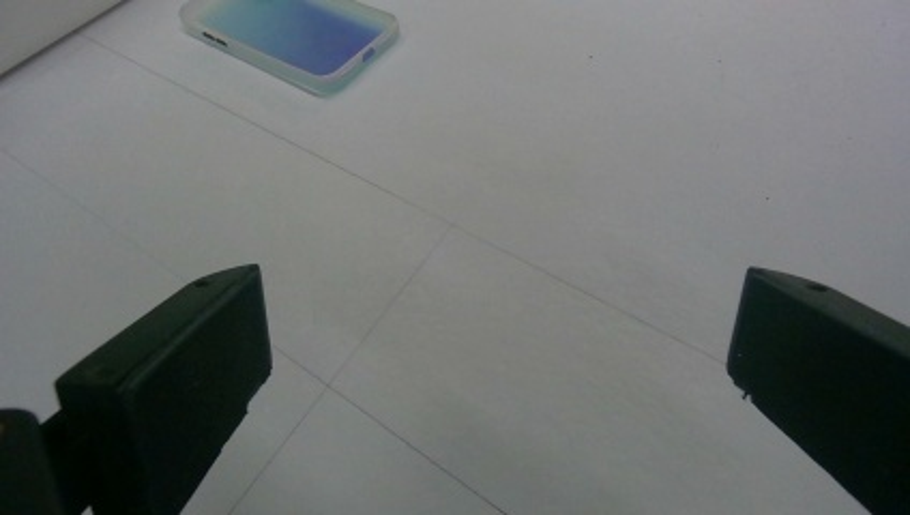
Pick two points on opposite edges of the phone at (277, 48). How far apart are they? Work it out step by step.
Actual span ≈ 11.7 cm
Edges: (215, 48), (387, 48)
Apparent span = 387 - 215 = 172 px
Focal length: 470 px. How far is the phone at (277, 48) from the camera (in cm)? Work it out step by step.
Distance from the camera = focal length × actual span / apparent span = 470 × 11.7 / 172 = 32.0 cm
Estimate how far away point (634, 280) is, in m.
0.206
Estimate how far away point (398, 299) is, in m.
0.211
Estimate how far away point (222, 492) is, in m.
0.176
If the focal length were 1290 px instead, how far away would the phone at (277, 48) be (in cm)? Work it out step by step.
Distance from the camera = focal length × actual span / apparent span = 1290 × 11.7 / 172 = 87.7 cm
